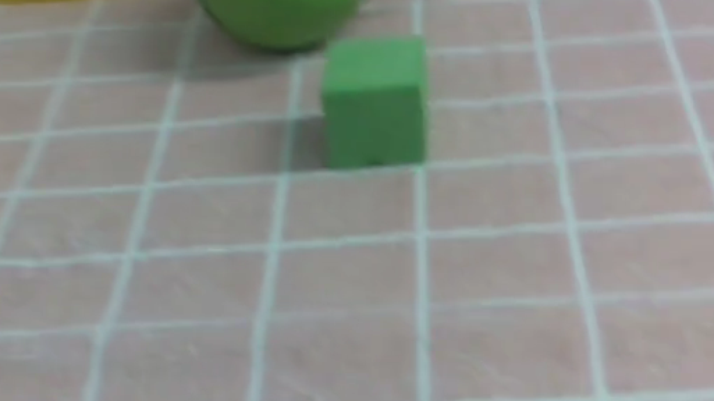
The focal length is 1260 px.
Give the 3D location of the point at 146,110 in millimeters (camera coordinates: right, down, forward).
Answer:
(-81, -34, 482)

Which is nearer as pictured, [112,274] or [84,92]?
[112,274]

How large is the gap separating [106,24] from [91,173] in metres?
0.112

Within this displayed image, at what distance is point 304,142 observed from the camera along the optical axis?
1.490 feet

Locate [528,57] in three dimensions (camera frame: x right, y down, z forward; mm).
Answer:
(65, -55, 485)

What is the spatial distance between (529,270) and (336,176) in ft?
0.273

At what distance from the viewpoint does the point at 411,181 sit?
42.9 centimetres

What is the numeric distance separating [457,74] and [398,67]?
0.063 meters

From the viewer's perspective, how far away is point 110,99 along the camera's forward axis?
1.614ft

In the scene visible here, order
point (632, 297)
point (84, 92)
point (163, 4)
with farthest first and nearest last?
point (163, 4) → point (84, 92) → point (632, 297)

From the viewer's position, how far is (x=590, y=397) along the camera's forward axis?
341 mm

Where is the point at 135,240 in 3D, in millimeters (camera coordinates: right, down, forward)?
(-74, 13, 418)

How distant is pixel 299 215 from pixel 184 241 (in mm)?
39

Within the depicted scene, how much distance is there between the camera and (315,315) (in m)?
0.379

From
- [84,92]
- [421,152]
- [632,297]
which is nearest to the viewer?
[632,297]

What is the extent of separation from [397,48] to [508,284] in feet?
0.323

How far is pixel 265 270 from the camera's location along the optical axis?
397mm

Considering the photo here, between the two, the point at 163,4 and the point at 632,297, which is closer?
the point at 632,297

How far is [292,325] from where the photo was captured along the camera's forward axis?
0.376m

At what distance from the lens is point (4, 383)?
0.368 m

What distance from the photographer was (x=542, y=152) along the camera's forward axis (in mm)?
434

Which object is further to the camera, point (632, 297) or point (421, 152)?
point (421, 152)

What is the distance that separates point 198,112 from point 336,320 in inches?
5.31
